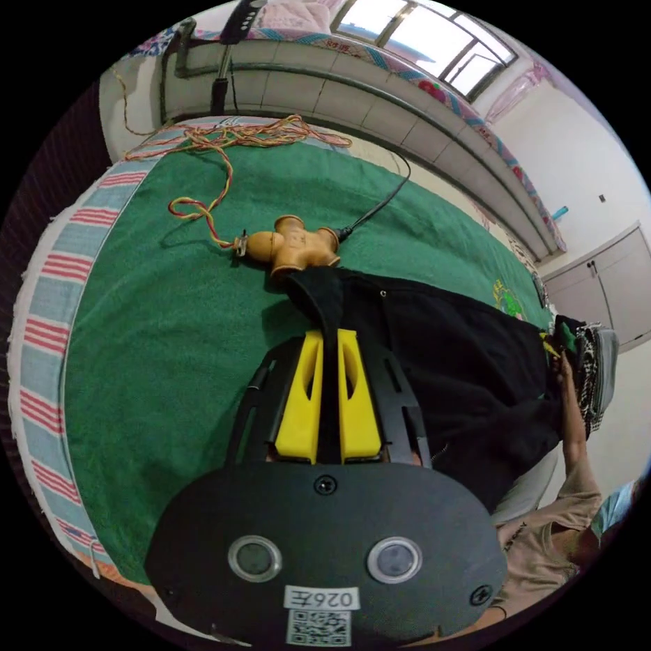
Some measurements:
Prompt: Of the surface at (220, 207) and the surface at (330, 174), which lies nearer to the camera?
Response: The surface at (220, 207)

Prompt: Of the surface at (447, 272) and the surface at (218, 352), which lies nearer to the camera?
Response: The surface at (218, 352)

Prompt: Of the surface at (237, 259) and the surface at (166, 316), which lies nearer to the camera?
Response: The surface at (166, 316)

Prompt: What's the depth to the surface at (258, 272)? Measure in cm.
Response: Roughly 20.8 centimeters

Prompt: What's the as-the-crow-flies distance from the surface at (218, 352) to the surface at (330, 174)? Measure in cm.
Response: Roughly 33.4 centimeters

Prompt: How far do you reckon the surface at (237, 259) is from the surface at (447, 272)? Measure in cm.
Response: Roughly 36.7 centimeters

